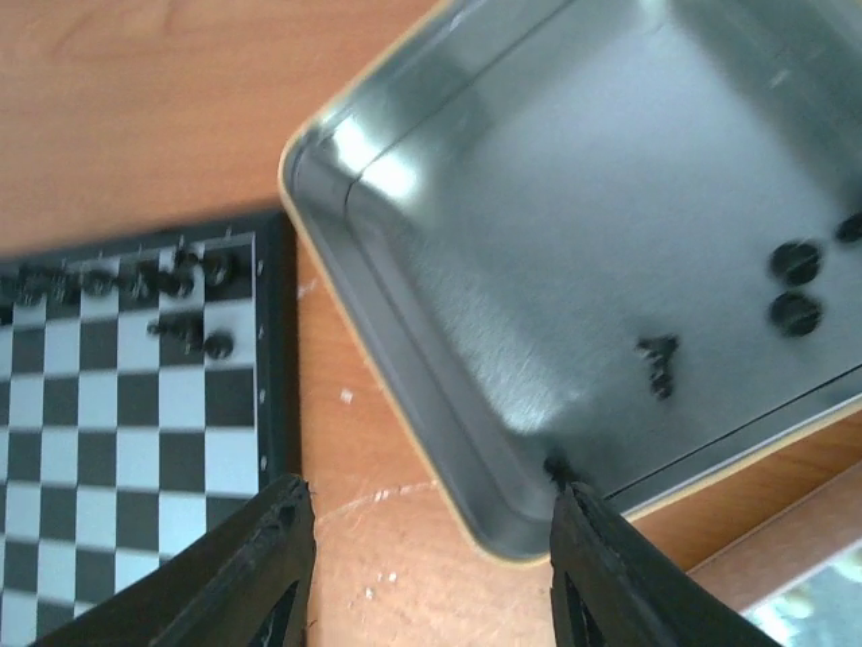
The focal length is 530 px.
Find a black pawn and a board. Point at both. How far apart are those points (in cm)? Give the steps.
Black pawn: pixel (798, 262), depth ≈ 18.3 cm
Board: pixel (136, 438), depth ≈ 28.3 cm
Offset across the image ≈ 30.1 cm
Depth offset = 28.3 - 18.3 = 10.0 cm
Distance = sqrt(offset across the image^2 + depth offset^2) = sqrt(30.1^2 + 10.0^2) = 31.7 cm
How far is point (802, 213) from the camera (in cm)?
18.9
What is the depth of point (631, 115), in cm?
21.4
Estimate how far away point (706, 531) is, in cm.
19.6
